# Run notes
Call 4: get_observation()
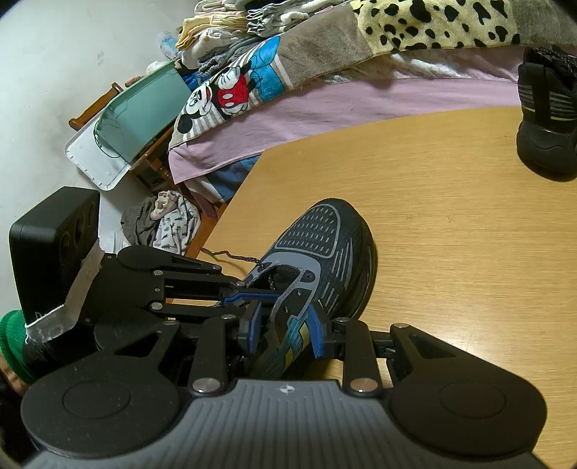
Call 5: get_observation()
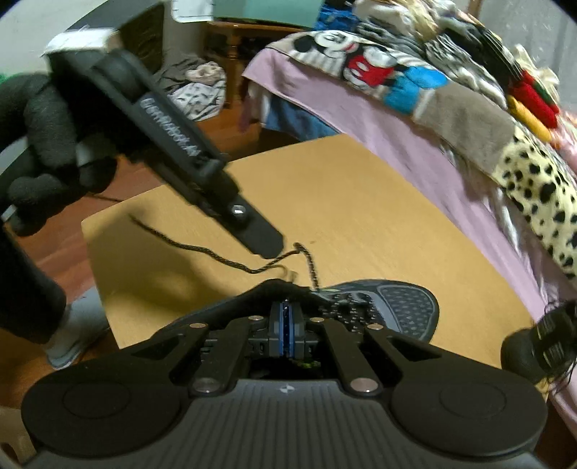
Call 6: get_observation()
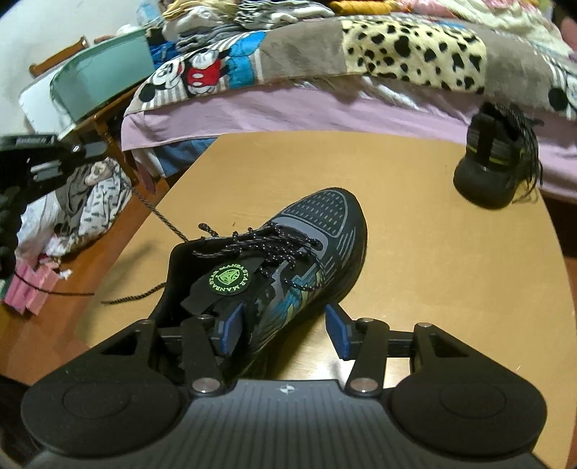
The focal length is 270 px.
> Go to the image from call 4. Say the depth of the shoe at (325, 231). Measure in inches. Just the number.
9.0
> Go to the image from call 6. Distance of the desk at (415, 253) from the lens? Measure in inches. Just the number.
10.7
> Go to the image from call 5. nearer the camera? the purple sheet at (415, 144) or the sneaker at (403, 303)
sneaker
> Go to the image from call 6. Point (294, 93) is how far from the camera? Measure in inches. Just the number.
19.6
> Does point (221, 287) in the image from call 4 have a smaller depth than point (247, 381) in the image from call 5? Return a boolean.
false
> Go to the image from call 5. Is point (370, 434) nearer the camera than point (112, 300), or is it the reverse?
point (370, 434)
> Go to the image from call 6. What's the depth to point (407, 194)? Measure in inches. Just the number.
13.0
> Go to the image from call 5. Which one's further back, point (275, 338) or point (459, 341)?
point (459, 341)
